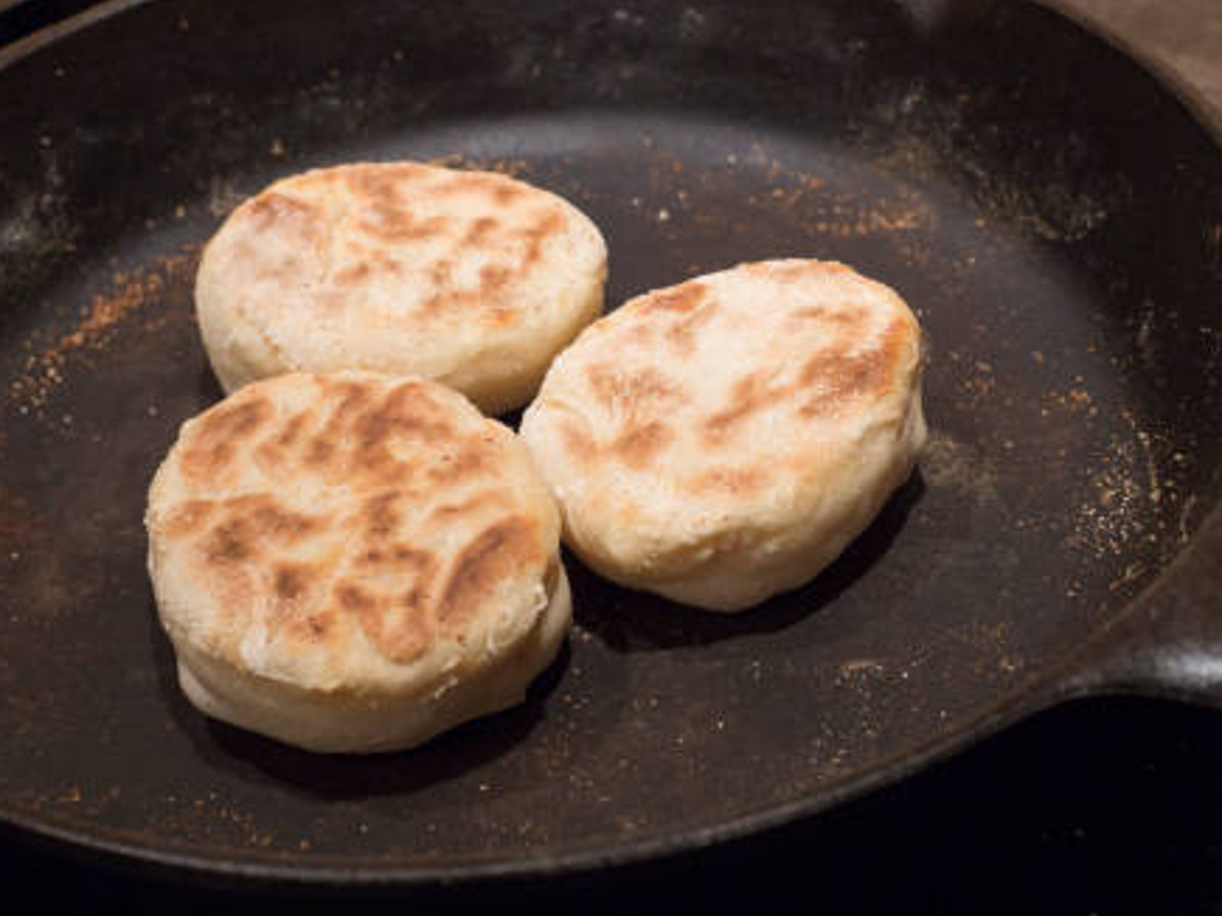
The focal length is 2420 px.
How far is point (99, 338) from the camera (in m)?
0.575
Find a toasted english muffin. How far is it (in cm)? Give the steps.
Pixel: (355, 563)
Edge pixels: (147, 518), (568, 608)
Apparent size = √((568 − 147)² + (608 − 518)²) = 431 px
Physical size ≈ 8.4 cm
Distance = focal length × physical size ÷ apparent size = 2420 × 8.4 ÷ 431 = 47.2 cm
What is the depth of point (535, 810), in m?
0.465
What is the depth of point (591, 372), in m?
0.507
